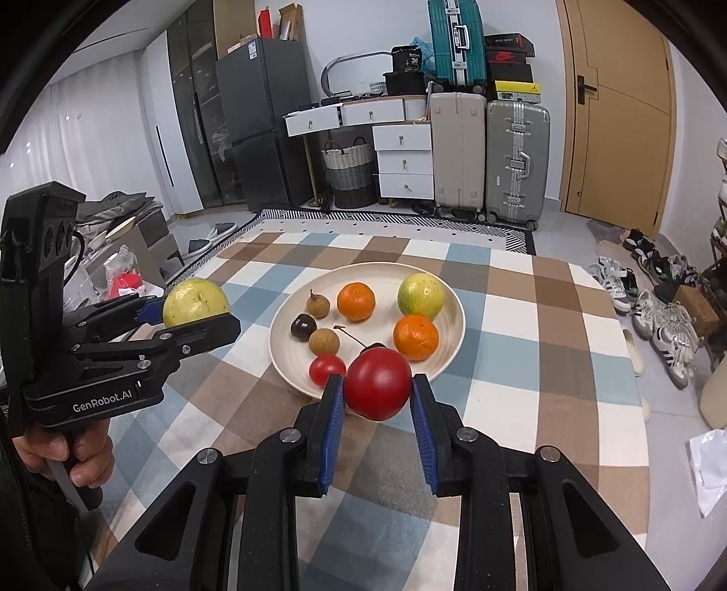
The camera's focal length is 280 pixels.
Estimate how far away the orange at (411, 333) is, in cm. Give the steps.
Physical size ≈ 4.6 cm
Edge pixels: (398, 321), (432, 352)
Apparent size = √((432 - 398)² + (352 - 321)²) = 46 px
Depth = focal length · physical size / apparent size = 280 · 4.6 / 46 = 28.0 cm
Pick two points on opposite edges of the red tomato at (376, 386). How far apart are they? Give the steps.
Physical size ≈ 3.4 cm
Edge pixels: (366, 418), (389, 349)
Apparent size = √((389 - 366)² + (418 - 349)²) = 73 px
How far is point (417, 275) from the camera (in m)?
0.315
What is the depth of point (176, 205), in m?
2.919
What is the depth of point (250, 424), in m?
0.253
